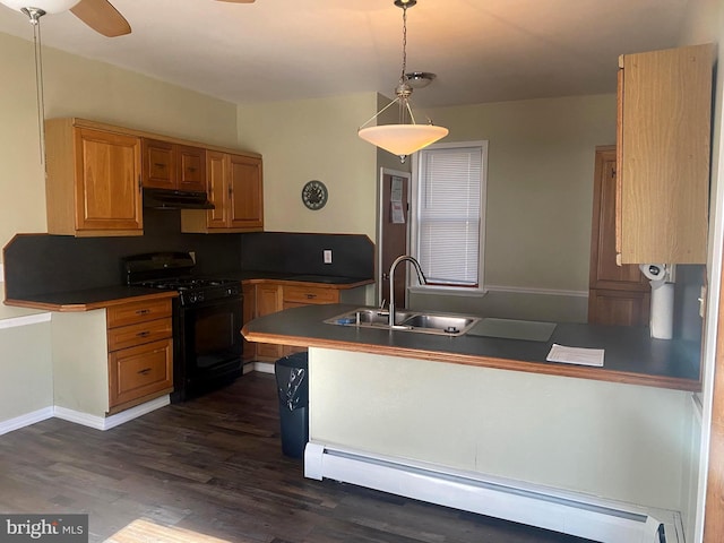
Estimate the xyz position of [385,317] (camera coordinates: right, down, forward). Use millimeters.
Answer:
(140, 276, 3221)

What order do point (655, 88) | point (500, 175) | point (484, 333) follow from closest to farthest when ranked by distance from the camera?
point (655, 88), point (484, 333), point (500, 175)

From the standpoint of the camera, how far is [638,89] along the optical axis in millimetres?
2025

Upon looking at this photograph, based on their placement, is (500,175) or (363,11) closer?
(363,11)

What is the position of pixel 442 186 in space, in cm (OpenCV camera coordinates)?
(84, -89, 557)

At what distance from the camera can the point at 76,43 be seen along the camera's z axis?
364 cm

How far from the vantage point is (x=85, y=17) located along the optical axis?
2213 mm

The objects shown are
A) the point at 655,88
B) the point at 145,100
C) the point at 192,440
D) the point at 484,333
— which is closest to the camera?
the point at 655,88

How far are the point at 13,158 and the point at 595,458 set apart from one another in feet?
12.7

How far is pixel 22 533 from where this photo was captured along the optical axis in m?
2.49

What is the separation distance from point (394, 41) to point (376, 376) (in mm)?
2147

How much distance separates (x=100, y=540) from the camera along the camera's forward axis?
2402 millimetres

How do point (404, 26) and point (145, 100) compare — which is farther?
point (145, 100)

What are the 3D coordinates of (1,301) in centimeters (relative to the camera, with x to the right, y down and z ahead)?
(-239, 20, 355)

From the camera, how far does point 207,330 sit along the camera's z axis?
434 centimetres

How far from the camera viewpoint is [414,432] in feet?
8.87

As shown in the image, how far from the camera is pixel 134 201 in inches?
158

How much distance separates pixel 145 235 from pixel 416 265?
274 cm

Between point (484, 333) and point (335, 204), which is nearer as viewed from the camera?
point (484, 333)

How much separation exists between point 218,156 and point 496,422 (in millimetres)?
3505

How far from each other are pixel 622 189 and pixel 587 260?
3.08 m

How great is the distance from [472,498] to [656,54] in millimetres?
2060

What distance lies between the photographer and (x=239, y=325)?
4691mm
